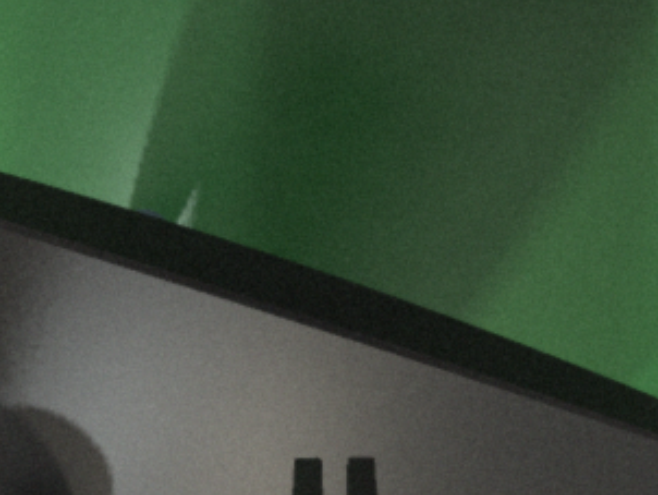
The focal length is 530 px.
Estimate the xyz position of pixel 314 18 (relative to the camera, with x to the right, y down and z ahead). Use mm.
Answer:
(-19, -343, 738)

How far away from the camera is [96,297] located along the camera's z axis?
5.69 inches

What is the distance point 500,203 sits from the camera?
87.4cm

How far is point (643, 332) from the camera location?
0.995 meters

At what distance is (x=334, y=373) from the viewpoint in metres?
0.156

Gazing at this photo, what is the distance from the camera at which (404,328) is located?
16.2 cm

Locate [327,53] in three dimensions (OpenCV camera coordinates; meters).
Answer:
(0.000, -0.295, 0.764)

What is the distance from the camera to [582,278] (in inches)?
36.91

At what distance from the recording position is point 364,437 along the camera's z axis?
17.1cm

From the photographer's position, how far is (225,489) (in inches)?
7.48

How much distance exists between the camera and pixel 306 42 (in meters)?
0.756
